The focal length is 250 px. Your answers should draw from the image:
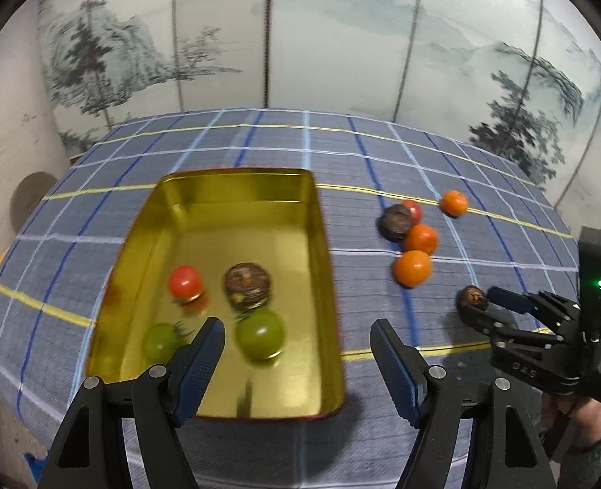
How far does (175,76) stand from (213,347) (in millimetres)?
1240

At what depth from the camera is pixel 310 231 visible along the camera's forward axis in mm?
262

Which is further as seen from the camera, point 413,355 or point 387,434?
point 387,434

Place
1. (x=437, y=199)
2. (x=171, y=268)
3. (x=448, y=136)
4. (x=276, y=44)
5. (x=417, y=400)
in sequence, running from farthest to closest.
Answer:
(x=448, y=136) → (x=276, y=44) → (x=437, y=199) → (x=171, y=268) → (x=417, y=400)

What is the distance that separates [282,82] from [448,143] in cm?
59.5

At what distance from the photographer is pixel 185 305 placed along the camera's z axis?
19.8 centimetres

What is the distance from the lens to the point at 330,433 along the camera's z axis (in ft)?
0.454

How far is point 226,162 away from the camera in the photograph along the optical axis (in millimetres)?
359

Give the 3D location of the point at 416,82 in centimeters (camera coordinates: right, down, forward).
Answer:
(43.2, -60.4, 70.2)

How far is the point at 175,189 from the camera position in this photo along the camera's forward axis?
0.260 m

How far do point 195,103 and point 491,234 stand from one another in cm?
117.0

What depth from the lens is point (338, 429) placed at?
14.0cm

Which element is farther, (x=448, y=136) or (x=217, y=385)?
(x=448, y=136)

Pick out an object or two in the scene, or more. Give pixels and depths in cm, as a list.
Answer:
- gold tin [324,241]: 20.6 cm
- red tomato [185,282]: 18.6 cm

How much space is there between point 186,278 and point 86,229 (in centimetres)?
22.2

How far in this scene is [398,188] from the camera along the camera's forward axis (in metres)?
0.345

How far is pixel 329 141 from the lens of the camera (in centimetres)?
42.9

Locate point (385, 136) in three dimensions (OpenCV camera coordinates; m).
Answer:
(0.187, -0.238, 0.484)
